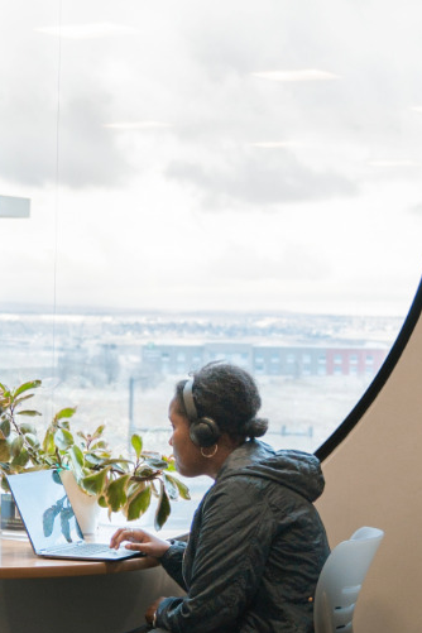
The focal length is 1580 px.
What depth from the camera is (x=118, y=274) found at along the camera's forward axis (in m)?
5.20

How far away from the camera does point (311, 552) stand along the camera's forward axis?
157 inches

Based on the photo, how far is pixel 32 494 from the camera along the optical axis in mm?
4373

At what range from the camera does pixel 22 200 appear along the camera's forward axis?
532 centimetres

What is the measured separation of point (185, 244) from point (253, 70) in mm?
594

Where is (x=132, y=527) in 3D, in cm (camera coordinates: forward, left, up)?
(470, 24, -63)

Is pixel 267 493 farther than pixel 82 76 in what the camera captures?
No

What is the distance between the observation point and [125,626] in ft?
15.9

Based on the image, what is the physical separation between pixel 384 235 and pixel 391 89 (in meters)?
0.44

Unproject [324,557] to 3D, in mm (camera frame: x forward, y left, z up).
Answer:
(4047, -288, -616)

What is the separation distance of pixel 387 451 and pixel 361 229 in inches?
28.2

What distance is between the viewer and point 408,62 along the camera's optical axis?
4.79 meters

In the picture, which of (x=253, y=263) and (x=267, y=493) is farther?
(x=253, y=263)

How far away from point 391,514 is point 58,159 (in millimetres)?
1646

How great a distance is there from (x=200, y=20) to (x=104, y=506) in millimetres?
1622

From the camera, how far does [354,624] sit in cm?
460

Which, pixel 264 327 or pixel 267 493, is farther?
pixel 264 327

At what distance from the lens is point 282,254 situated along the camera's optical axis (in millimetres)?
4998

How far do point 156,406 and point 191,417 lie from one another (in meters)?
0.92

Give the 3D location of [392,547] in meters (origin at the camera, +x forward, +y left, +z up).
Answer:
(4.58, -0.52, -0.67)

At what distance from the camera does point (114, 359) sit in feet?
17.1
